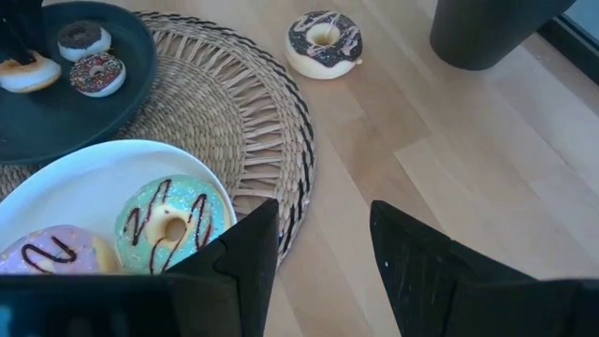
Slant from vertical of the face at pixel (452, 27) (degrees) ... 10
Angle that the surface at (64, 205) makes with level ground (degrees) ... 10
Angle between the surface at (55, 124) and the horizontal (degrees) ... 2
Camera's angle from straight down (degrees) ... 25
